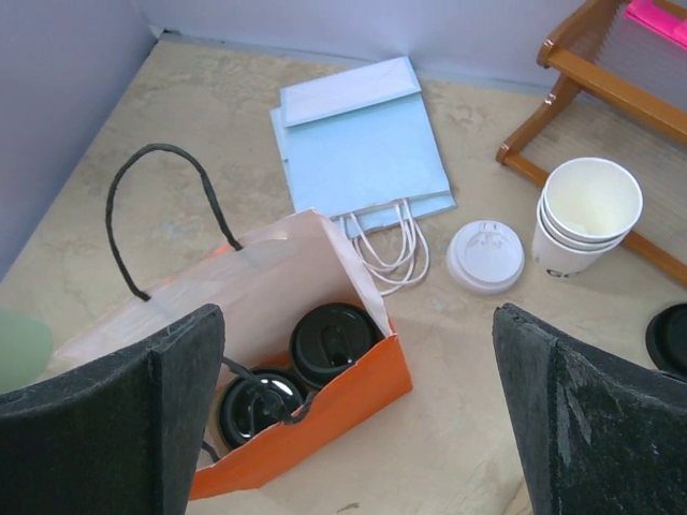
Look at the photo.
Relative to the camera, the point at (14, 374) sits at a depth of 59.7 cm.
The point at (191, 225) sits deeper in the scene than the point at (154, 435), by 57.8 cm.
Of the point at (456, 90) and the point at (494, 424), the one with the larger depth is the point at (456, 90).
